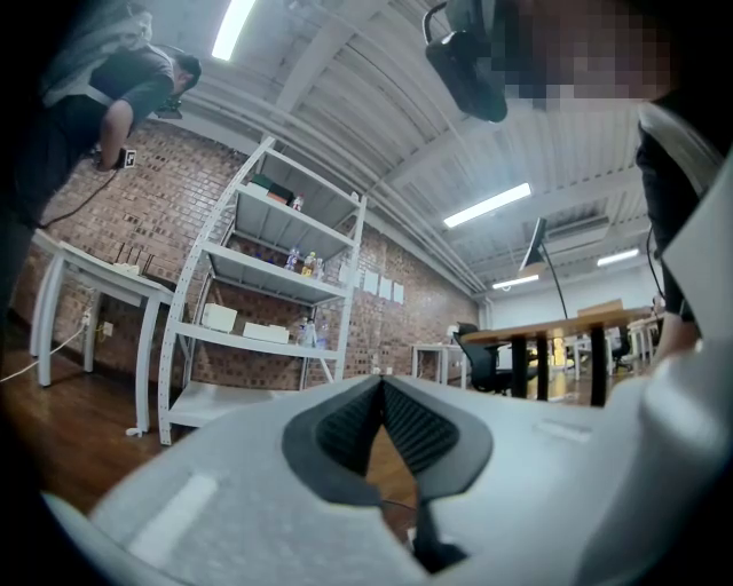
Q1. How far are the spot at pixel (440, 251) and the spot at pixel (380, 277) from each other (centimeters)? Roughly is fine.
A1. 130 centimeters.

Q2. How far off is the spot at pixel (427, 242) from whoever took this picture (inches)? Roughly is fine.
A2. 106 inches.

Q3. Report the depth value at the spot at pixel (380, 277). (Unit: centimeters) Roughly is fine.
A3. 222 centimeters.

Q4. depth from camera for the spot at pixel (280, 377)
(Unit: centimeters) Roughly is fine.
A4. 124 centimeters.

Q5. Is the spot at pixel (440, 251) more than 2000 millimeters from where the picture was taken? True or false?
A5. True.

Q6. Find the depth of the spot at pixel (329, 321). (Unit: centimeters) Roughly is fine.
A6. 166 centimeters.

